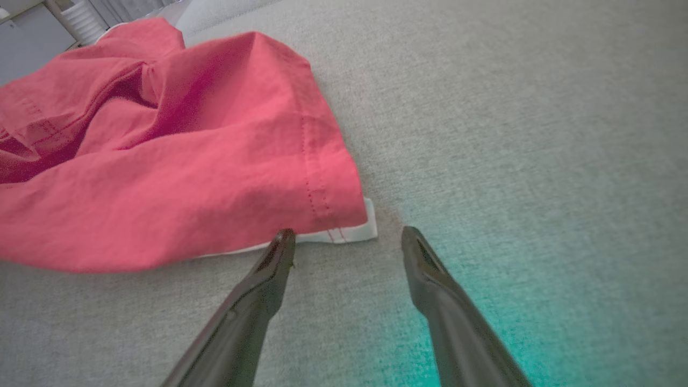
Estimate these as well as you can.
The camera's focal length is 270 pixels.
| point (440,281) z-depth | 8 centimetres |
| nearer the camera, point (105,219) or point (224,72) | point (105,219) |
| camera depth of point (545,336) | 8 centimetres |
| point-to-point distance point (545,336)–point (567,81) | 12 centimetres |
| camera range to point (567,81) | 12 centimetres |
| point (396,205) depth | 11 centimetres |
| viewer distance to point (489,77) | 13 centimetres |
